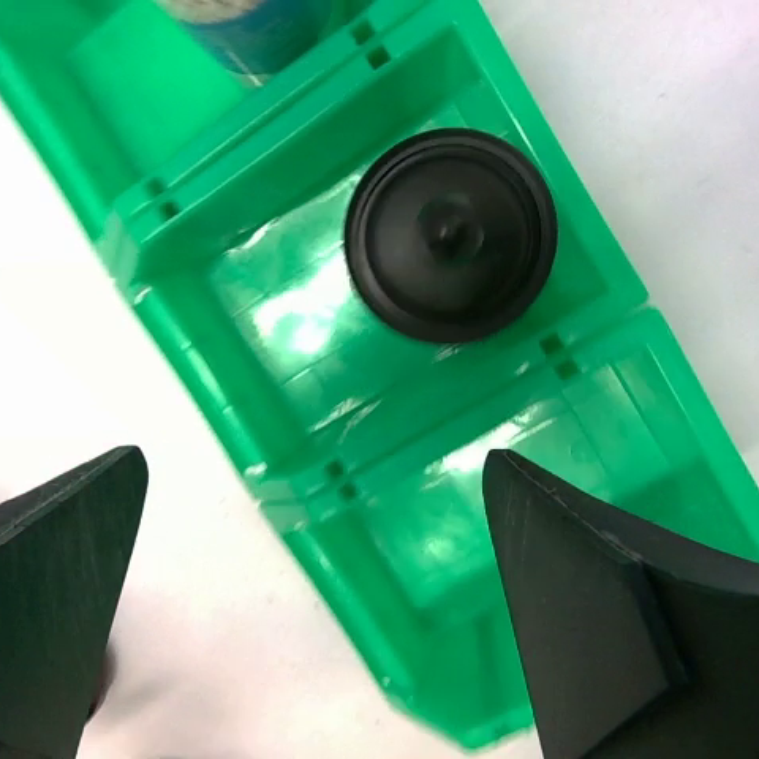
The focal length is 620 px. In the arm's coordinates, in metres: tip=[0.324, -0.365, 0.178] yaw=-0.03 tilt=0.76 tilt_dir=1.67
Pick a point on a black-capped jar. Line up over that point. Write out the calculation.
Black-capped jar: pixel (451, 234)
Where the gripper would land: (363, 385)
Offset right in the image ~ 0.033 m
Offset up in the image ~ 0.057 m
Image right, in the arm's axes = (cos(yaw), sin(yaw)) = (cos(-0.03), sin(-0.03)) = (1.000, -0.030)
Image up, in the arm's axes = (-sin(yaw), cos(yaw)) = (0.030, 1.000)
Move = offset right * image right + offset up * image up = 0.033 * (1.000, -0.030) + 0.057 * (0.030, 1.000) = (0.035, 0.056) m
Goal = tip + move = (0.324, -0.365) + (0.035, 0.056) = (0.359, -0.309) m
Distance to move = sqrt(0.035**2 + 0.056**2) = 0.066 m
Lined up before moving (within 0.02 m)? 0.066 >= 0.02, so no
